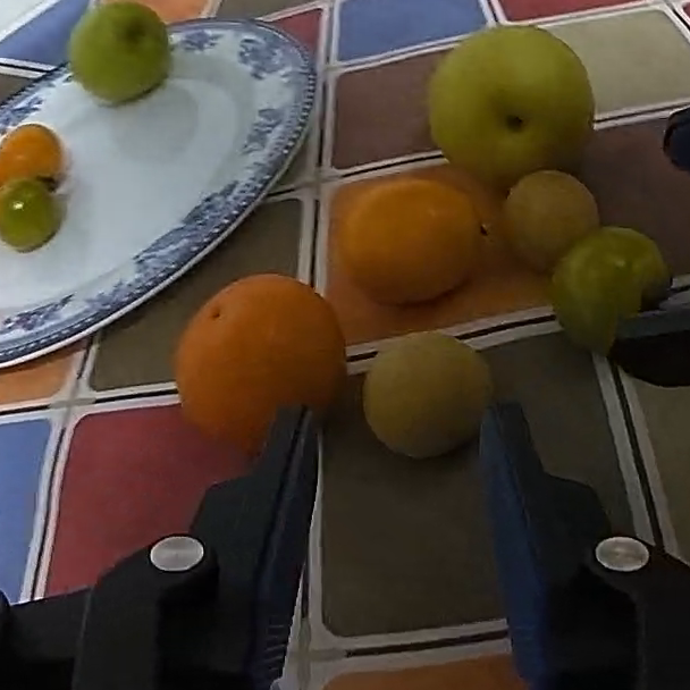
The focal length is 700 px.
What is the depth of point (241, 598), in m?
0.07
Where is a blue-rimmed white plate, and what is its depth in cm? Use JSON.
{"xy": [168, 169], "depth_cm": 26.3}
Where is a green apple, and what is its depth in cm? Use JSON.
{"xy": [508, 98], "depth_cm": 18.2}
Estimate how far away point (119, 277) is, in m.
0.21
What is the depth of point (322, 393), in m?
0.15
